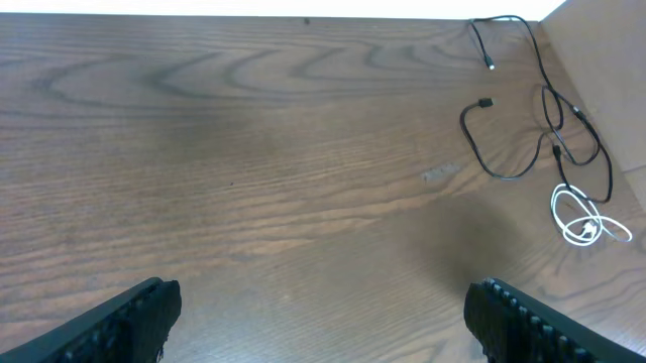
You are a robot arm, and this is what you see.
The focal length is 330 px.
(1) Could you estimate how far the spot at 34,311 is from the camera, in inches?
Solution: 11.8 inches.
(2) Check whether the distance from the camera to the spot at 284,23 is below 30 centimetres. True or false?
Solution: False.
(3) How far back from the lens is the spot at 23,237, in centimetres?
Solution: 31.5 centimetres.
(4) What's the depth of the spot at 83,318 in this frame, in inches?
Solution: 2.7 inches.
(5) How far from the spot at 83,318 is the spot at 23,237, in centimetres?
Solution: 34.5 centimetres.
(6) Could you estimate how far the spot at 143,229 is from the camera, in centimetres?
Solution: 35.4 centimetres.
